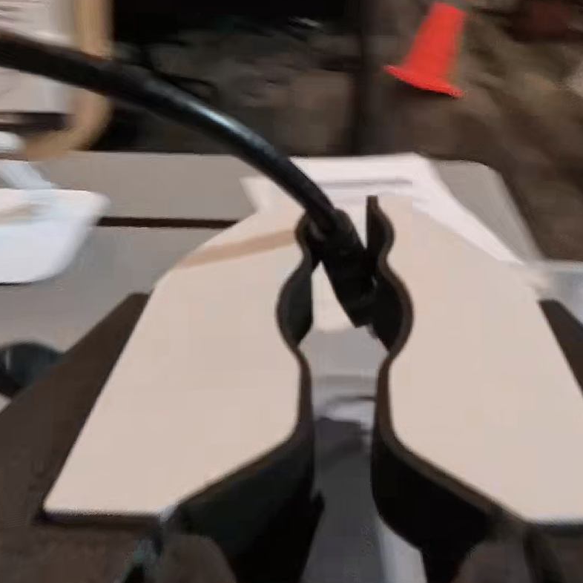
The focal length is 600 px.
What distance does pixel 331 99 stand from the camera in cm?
296.5

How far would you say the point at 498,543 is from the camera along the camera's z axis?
0.064 m

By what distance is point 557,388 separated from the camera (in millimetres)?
79

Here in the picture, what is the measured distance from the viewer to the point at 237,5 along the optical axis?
5.900ft

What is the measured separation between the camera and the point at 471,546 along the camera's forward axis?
0.071 metres

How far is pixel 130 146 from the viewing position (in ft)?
8.020

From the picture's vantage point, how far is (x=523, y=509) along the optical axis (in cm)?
6.6

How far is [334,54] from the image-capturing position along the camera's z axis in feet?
11.570
